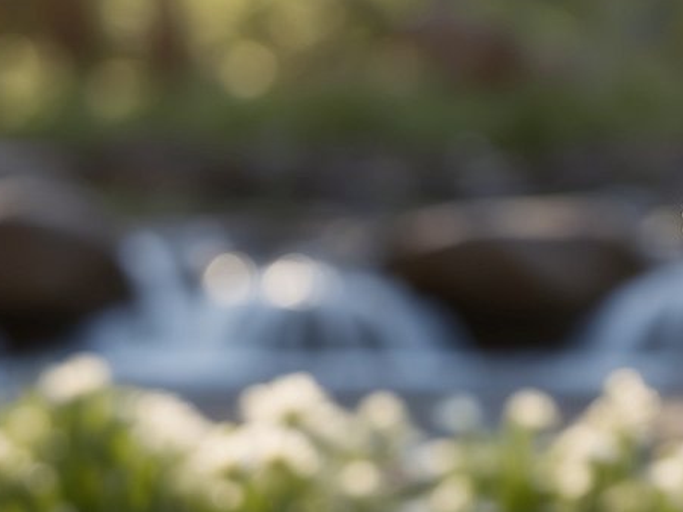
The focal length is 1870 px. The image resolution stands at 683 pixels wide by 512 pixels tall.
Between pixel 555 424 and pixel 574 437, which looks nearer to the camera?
pixel 574 437

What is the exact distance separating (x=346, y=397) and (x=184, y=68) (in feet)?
44.6

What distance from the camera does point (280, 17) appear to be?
30.7m

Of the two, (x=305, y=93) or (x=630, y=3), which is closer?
(x=305, y=93)

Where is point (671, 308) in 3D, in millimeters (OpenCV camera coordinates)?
(2217, 351, 12506)

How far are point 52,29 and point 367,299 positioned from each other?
469 inches

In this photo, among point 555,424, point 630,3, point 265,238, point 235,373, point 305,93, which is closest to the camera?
point 555,424

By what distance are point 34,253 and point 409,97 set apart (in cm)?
804

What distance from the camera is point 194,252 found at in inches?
558

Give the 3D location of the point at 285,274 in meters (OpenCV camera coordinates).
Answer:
(-0.40, 0.14, 13.48)

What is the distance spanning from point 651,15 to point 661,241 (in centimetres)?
1842

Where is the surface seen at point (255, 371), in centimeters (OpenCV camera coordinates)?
(-56, 76, 1220)

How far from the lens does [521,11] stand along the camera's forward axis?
1125 inches

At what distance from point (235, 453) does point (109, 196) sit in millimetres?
12261

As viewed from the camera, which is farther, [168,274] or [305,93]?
[305,93]

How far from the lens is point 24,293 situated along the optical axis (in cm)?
1286

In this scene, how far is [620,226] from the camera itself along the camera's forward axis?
43.8 feet

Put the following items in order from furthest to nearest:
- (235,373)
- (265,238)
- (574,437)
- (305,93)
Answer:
(305,93), (265,238), (235,373), (574,437)

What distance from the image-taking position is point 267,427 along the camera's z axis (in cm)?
559

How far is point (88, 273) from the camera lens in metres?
13.1

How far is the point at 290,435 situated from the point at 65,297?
7698 mm

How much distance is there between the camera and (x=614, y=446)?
19.2ft

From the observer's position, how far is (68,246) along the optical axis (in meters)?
13.0
